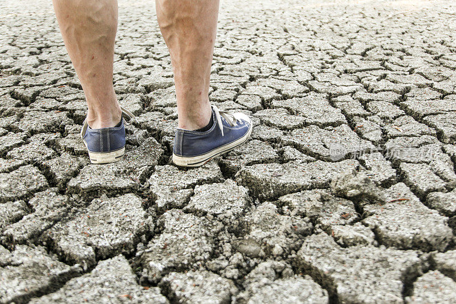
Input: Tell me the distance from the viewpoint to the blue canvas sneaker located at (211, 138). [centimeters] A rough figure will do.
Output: 107 centimeters
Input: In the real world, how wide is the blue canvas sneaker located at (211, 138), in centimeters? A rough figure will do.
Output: 10 centimeters
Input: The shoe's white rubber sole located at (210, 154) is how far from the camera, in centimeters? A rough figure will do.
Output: 108 centimeters
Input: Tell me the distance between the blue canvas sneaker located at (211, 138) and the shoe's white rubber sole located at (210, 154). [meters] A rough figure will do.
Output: 0.04 meters
